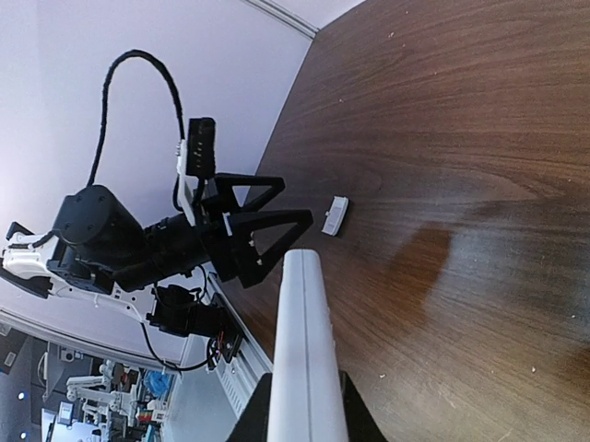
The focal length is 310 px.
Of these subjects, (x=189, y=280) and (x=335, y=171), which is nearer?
(x=335, y=171)

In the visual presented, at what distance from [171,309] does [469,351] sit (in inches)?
18.43

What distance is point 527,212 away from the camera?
18.8 centimetres

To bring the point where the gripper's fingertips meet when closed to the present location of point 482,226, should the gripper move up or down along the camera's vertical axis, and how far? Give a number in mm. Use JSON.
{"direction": "up", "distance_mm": 49}

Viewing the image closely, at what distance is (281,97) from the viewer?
2.606ft

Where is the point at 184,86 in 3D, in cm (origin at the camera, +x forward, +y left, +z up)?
(67.9, 27.8, 32.3)

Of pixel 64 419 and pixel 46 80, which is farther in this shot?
pixel 64 419

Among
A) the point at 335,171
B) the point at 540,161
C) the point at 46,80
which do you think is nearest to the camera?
the point at 540,161

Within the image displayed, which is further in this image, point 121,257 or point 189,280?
point 189,280

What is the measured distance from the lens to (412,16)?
15.35 inches

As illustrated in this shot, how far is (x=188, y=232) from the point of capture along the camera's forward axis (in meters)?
0.28

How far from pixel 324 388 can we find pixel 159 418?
0.97 m

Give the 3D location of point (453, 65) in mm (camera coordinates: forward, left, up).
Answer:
(293, -172, 172)

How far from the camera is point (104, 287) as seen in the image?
0.927ft

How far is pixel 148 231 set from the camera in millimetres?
285

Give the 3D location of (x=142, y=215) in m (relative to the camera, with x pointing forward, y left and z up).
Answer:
(0.673, 0.368, 0.007)

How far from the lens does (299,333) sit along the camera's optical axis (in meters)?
0.08

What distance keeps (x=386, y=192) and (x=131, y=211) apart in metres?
0.59

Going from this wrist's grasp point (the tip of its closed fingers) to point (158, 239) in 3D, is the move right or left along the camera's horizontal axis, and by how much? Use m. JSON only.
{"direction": "left", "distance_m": 0.136}

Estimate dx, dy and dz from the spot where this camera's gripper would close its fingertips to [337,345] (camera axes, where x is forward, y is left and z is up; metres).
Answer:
(0.219, -0.039, -0.079)

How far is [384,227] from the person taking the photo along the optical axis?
316 mm

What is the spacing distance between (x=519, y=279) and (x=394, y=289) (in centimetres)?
12.1

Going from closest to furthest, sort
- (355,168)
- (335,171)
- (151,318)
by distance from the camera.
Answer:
(355,168)
(335,171)
(151,318)

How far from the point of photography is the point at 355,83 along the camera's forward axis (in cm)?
46.8

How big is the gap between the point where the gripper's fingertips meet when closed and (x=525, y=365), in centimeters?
16.3

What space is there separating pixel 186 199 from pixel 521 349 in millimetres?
289

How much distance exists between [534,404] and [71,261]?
419mm
